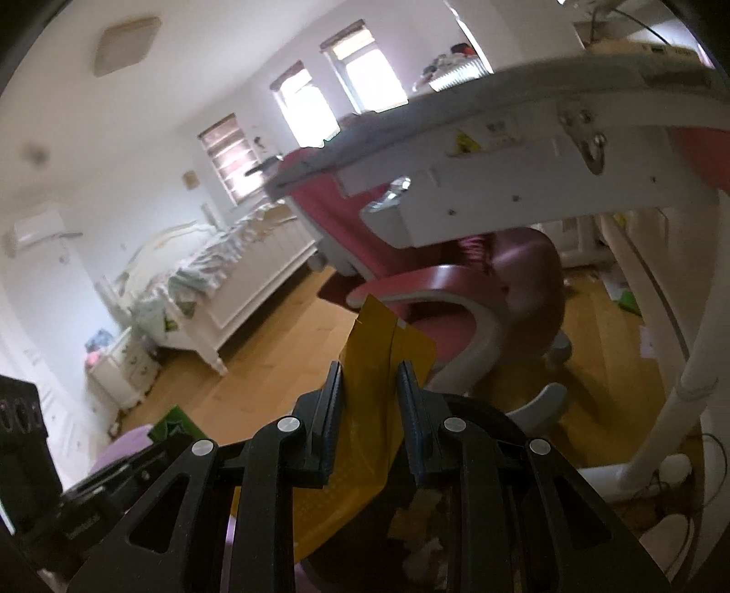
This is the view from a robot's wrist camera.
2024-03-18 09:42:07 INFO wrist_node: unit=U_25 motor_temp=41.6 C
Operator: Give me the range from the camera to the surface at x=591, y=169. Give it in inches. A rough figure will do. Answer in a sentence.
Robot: The picture puts the surface at x=591, y=169 at a depth of 6 inches.
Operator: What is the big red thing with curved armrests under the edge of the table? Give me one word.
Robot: Chair
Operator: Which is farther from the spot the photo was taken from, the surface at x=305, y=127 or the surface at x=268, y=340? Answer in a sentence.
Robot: When the surface at x=305, y=127 and the surface at x=268, y=340 are compared by camera distance, the farther is the surface at x=305, y=127.
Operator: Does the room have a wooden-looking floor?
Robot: Yes, it does.
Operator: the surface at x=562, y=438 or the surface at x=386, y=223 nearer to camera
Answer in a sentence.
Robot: Looking at the surface at x=562, y=438 and the surface at x=386, y=223, what sits nearer the lens is the surface at x=386, y=223.
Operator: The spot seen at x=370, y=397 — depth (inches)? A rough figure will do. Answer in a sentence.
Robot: The spot seen at x=370, y=397 appears at a camera distance of 5 inches.
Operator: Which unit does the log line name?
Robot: U_25
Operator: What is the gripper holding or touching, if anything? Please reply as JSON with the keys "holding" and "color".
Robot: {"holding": "a thin, flat wrapper or packet", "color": "yellow-orange"}
